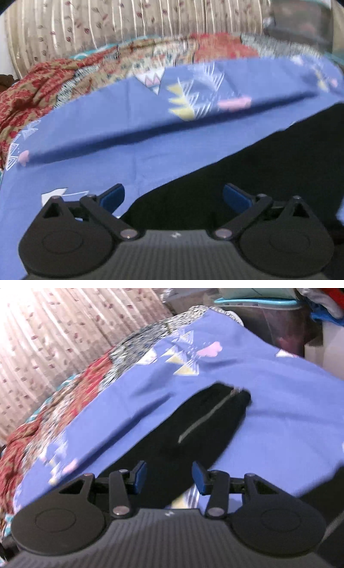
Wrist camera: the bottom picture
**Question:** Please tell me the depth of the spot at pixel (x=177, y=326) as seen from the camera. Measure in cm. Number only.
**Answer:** 46

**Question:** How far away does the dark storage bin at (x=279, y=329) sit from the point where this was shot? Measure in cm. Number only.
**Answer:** 31

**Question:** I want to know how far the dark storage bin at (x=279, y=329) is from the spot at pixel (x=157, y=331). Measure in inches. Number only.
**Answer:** 16

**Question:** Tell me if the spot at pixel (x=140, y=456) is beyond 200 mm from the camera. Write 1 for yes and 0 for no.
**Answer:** 1

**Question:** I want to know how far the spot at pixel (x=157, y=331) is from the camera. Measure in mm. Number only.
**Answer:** 508

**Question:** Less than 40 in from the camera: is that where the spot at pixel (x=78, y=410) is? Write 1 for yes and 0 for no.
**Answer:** 1

